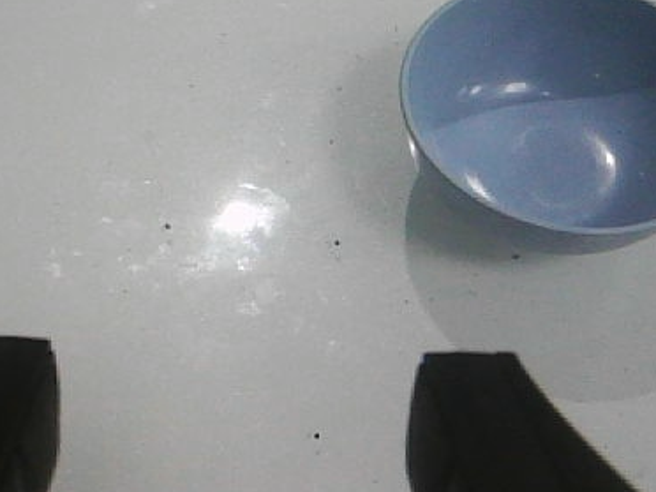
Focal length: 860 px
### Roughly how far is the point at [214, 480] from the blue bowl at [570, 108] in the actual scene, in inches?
9.3 inches

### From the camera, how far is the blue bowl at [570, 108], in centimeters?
41.9 centimeters

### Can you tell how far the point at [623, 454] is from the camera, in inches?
13.7 inches

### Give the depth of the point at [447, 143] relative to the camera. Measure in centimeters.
41.0 centimeters

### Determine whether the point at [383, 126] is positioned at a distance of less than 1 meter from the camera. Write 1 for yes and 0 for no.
1

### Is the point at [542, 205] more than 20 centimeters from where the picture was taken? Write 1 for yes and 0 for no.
1

